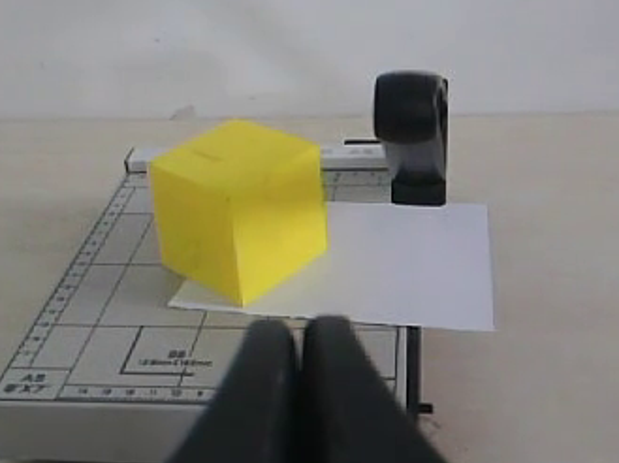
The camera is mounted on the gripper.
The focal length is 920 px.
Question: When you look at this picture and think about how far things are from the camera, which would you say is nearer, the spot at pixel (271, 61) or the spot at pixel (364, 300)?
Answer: spot at pixel (364, 300)

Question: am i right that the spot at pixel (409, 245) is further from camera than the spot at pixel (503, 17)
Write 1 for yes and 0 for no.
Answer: 0

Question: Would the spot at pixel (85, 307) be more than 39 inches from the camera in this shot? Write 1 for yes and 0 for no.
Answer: 0

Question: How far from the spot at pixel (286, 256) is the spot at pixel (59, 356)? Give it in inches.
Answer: 4.4

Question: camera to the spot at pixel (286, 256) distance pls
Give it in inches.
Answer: 17.7

